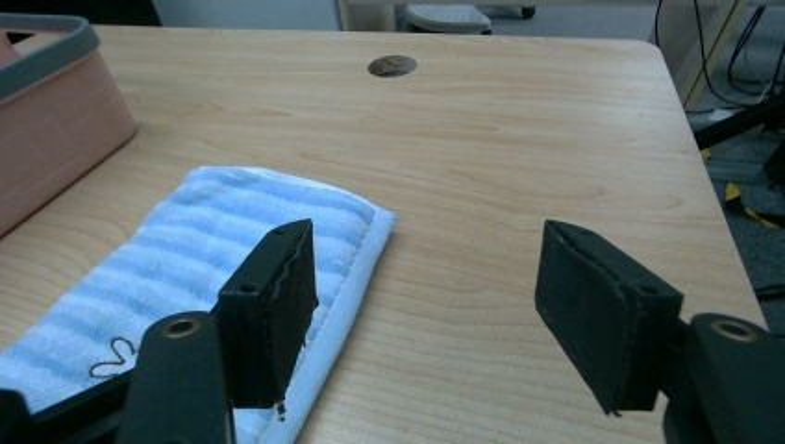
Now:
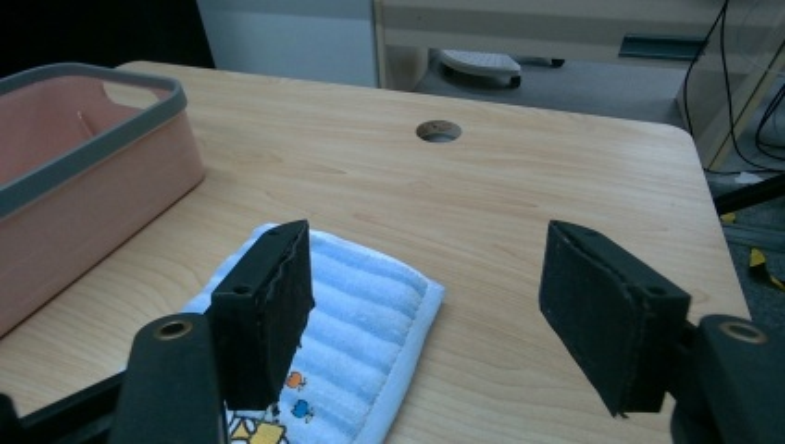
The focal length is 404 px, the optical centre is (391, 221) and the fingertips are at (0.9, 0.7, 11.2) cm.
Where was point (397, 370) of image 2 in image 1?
[339, 302]
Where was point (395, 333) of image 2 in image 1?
[338, 264]
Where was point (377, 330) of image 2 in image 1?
[318, 263]
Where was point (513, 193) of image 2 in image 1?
[472, 118]
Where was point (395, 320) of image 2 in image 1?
[337, 250]
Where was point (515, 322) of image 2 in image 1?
[474, 245]
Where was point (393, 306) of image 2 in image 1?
[335, 235]
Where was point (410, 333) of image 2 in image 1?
[355, 263]
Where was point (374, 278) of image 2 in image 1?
[315, 209]
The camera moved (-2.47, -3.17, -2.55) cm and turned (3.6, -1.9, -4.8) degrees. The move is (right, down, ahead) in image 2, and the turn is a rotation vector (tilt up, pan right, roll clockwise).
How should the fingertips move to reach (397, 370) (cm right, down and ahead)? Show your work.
Match in image 1: (339, 302)
Lens distortion: small
Corrected for the turn = (339, 302) rotated by (-3.6, 1.9, 4.8) degrees = (344, 324)
Parallax in x = 344 - 397 = -53 px
Pixels from centre = 344 - 391 = -47 px
Depth = (focal length * move right - pixels from centre * move ahead) / parallax = (404 * (-2.47) - (-47) * (-2.55)) / (-53) = (-997.88 - 119.85) / (-53) = -1117.73 / (-53) = 21.1 cm
Right of the camera = (x - centre x) * depth / focal length = (397 - 391) * 21.1 / 404 = 0.3 cm
Down from the camera = (y - centre y) * depth / focal length = (370 - 221) * 21.1 / 404 = 7.8 cm
From the fingertips = (right, down, depth) - fingertips = (0.3, 7.8, 21.1) - (0.9, 0.7, 11.2) = (-0.6, 7.1, 9.9) cm
Between the fingers? no
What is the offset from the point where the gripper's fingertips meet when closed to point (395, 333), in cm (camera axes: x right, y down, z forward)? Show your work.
Match in image 1: (338, 264)
Lens distortion: small
Corrected for the turn = (338, 264) rotated by (-3.6, 1.9, 4.8) degrees = (347, 286)
Parallax in x = 347 - 395 = -48 px
Pixels from centre = 347 - 391 = -44 px
Depth = (focal length * move right - pixels from centre * move ahead) / parallax = (404 * (-2.47) - (-44) * (-2.55)) / (-48) = (-997.88 - 112.2) / (-48) = -1110.08 / (-48) = 23.1 cm
Right of the camera = (x - centre x) * depth / focal length = (395 - 391) * 23.1 / 404 = 0.2 cm
Down from the camera = (y - centre y) * depth / focal length = (333 - 221) * 23.1 / 404 = 6.4 cm
From the fingertips = (right, down, depth) - fingertips = (0.2, 6.4, 23.1) - (0.9, 0.7, 11.2) = (-0.7, 5.7, 11.9) cm
Between the fingers? no
